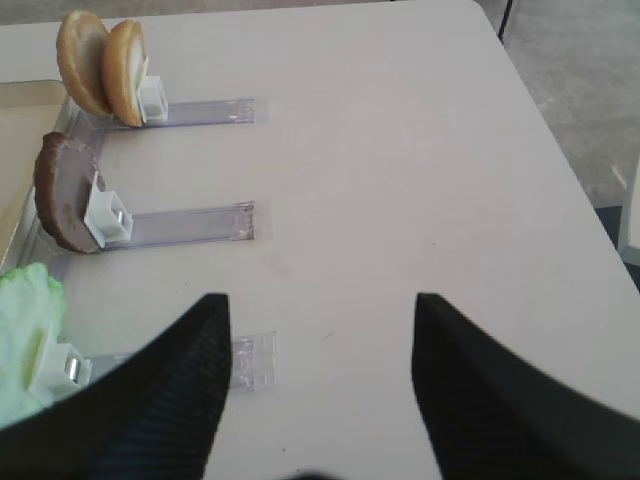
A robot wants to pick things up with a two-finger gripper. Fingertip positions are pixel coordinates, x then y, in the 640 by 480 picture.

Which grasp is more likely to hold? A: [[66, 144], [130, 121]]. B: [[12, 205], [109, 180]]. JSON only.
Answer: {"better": "B", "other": "misses"}

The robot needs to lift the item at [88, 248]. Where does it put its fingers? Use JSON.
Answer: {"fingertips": [[21, 184], [108, 180]]}

